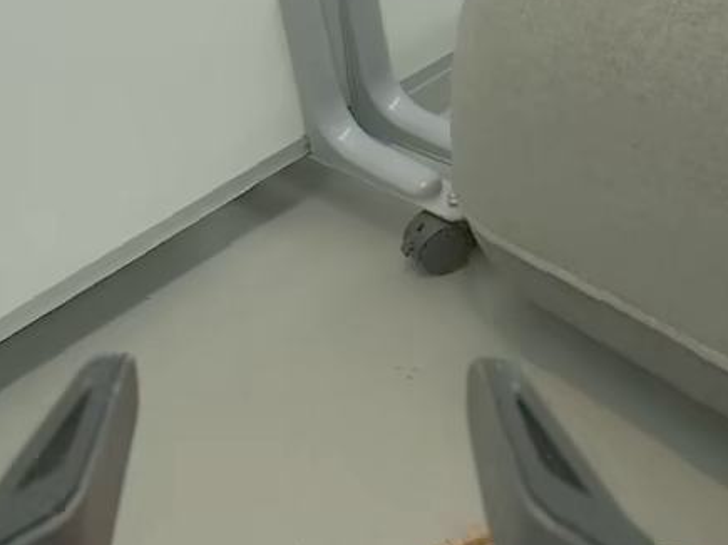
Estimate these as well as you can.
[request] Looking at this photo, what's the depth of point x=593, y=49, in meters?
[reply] 0.465 m
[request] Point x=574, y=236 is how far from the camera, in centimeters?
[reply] 52.9 cm
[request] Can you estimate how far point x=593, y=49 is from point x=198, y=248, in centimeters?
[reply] 46.8 cm
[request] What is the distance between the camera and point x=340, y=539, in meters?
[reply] 0.550 m
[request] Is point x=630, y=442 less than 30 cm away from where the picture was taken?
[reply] No
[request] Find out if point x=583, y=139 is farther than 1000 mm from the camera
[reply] No
